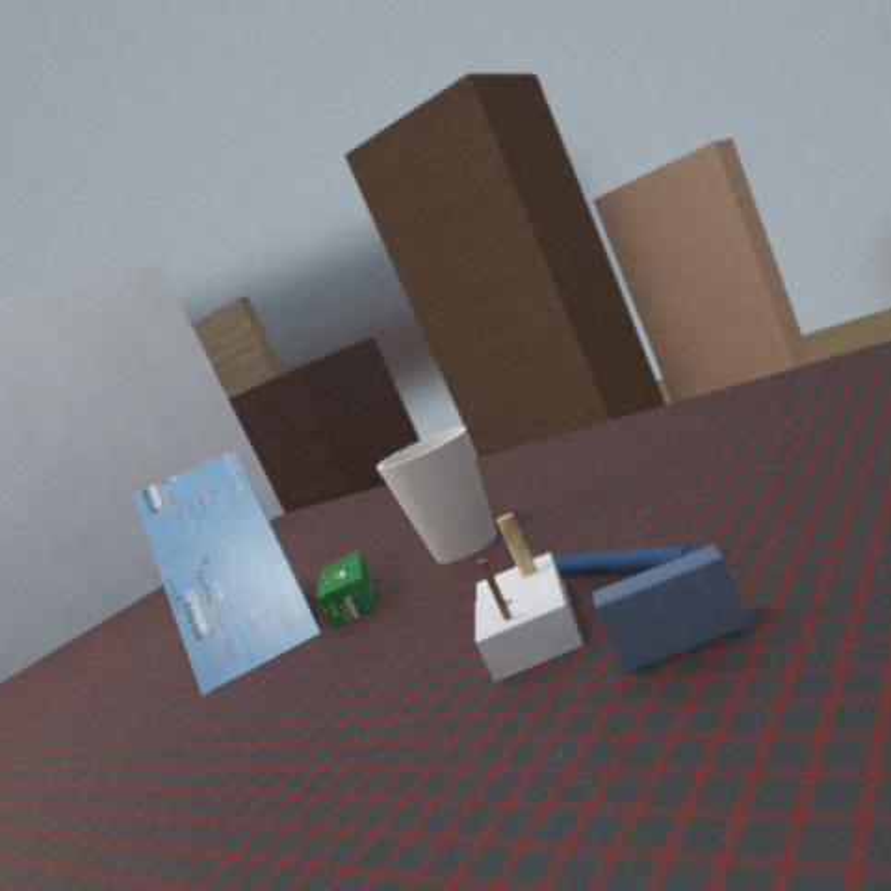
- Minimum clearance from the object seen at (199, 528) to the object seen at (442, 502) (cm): 8.8
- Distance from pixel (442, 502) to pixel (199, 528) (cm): 18.9
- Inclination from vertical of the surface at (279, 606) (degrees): 47
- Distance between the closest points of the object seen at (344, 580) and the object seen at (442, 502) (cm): 4.5
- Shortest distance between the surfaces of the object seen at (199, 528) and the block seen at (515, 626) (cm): 15.6
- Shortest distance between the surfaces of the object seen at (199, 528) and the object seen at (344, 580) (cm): 0.9
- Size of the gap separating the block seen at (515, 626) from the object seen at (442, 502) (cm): 12.6
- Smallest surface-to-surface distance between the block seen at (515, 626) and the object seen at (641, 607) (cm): 2.8
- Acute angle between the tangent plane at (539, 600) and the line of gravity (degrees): 90
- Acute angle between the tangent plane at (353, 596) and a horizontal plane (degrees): 90
